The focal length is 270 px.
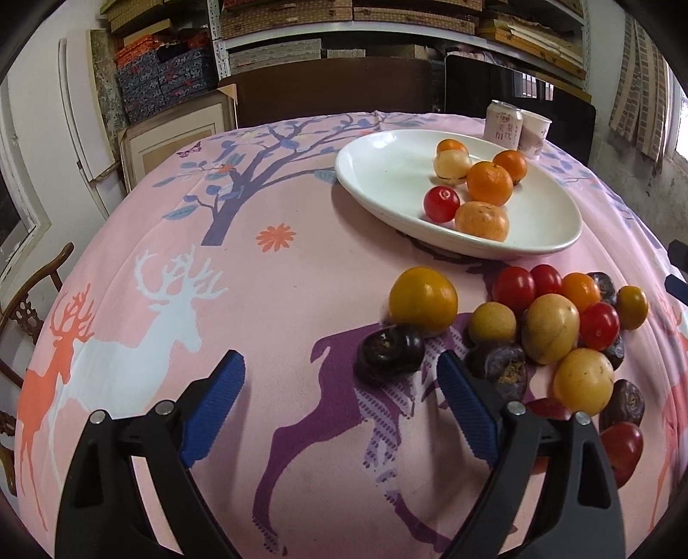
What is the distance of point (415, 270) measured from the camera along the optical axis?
13.5cm

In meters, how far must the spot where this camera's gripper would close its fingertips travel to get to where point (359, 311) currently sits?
0.04

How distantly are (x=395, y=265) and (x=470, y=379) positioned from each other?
107mm

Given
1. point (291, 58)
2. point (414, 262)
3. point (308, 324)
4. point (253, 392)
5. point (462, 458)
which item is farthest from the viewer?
point (291, 58)

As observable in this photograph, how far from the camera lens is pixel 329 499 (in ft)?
0.29

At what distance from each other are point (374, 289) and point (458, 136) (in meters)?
0.28

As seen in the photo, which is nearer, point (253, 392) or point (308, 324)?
point (253, 392)

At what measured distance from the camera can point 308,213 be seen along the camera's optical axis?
22.9 centimetres

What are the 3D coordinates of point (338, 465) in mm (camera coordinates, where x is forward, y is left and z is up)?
(101, 1, -84)

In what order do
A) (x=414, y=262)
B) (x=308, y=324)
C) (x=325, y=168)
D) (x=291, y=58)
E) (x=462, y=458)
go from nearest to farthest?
(x=462, y=458) < (x=308, y=324) < (x=414, y=262) < (x=325, y=168) < (x=291, y=58)

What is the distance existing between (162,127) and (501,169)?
127.4 cm

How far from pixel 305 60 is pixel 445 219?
1.07 meters

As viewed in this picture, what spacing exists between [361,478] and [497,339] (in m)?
0.10

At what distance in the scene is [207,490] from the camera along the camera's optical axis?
0.09 metres

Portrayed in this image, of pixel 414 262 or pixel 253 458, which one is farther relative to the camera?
pixel 414 262

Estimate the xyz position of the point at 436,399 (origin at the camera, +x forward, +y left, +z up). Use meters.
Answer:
(0.119, -0.049, -0.059)

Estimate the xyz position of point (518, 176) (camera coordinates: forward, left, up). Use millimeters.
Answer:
(231, -202, 120)

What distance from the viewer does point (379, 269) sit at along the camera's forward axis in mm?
180

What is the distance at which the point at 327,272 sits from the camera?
0.18 m

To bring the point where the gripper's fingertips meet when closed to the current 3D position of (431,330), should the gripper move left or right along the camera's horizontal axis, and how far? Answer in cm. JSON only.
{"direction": "right", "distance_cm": 4.7}

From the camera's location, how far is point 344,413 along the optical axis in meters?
0.12

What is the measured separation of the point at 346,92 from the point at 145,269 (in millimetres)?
1046

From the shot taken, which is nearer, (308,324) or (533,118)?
(308,324)

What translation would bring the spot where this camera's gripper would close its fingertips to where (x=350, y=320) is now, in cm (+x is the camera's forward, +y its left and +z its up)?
(2.4, -0.6, 1.3)

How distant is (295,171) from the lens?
29.1 cm

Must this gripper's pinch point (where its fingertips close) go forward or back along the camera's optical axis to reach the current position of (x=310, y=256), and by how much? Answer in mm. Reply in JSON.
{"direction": "forward", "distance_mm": 62}

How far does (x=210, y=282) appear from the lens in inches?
7.16
